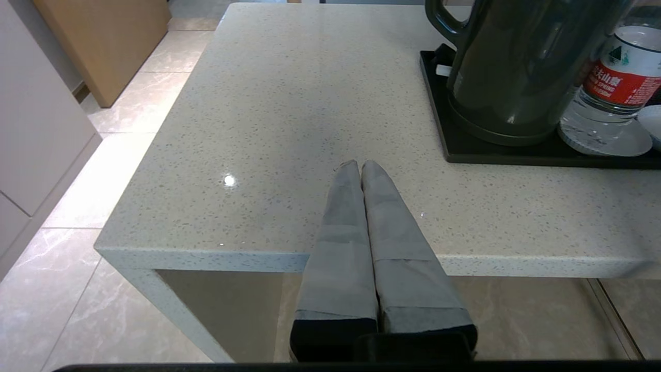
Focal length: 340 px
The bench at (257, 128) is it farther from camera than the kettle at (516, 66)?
Yes.
